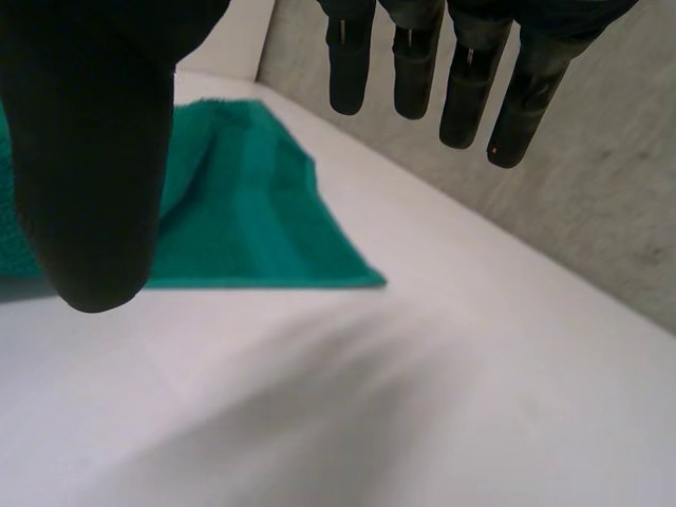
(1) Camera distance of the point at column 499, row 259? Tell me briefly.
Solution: Roughly 523 mm.
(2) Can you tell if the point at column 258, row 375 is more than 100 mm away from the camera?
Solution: Yes
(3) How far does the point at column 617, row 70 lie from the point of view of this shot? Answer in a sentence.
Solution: The camera is 503 mm from the point at column 617, row 70.
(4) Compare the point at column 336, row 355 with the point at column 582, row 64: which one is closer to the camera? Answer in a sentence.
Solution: It's the point at column 336, row 355.
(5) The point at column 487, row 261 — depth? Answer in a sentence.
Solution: The point at column 487, row 261 sits about 504 mm away.
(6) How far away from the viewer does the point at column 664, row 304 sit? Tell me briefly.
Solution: Somewhere near 511 mm.
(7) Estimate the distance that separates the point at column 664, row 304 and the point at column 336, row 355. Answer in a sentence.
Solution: It comes to 460 mm.
